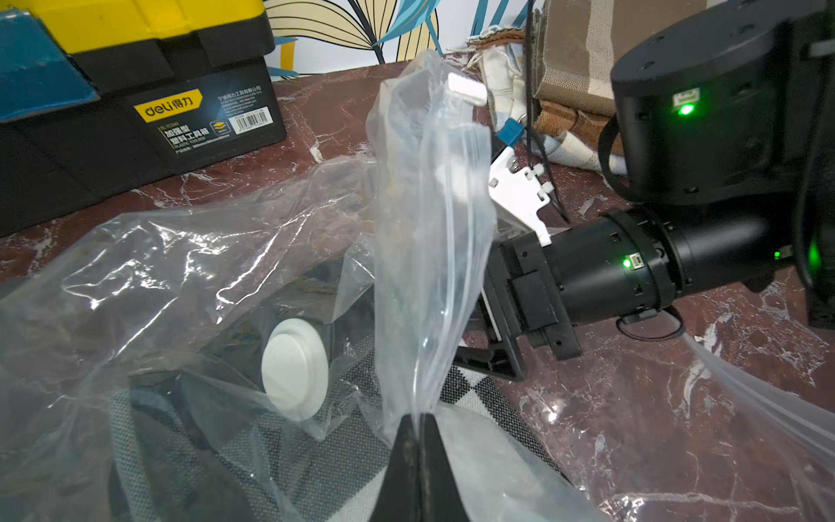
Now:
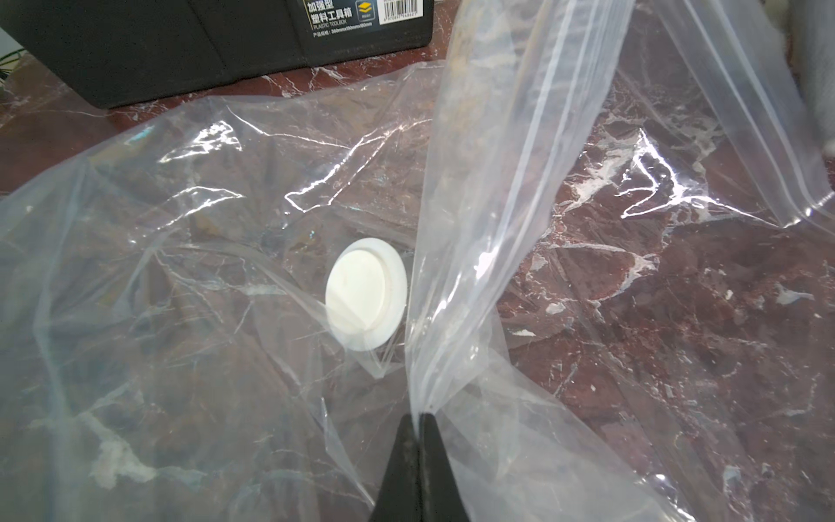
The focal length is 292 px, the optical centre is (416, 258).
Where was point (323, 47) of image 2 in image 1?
[187, 159]
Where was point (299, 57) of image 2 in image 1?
[165, 170]
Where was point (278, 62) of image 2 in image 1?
[145, 177]
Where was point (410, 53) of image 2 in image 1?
[271, 148]
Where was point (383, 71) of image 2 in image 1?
[250, 168]
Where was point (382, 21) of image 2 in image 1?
[238, 131]
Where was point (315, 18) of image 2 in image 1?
[174, 141]
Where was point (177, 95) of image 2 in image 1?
[37, 225]
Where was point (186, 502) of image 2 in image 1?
out of view
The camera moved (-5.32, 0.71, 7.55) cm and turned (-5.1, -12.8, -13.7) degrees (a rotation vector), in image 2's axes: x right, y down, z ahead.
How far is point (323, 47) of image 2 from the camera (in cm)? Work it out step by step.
Same point in image 1: (187, 159)
Lens distortion: small, but non-square pixels can throw off triangulation
Depth ≈ 27.5 cm
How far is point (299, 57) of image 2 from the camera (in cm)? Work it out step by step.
Same point in image 1: (165, 170)
Lens distortion: small, but non-square pixels can throw off triangulation
Depth ≈ 27.8 cm
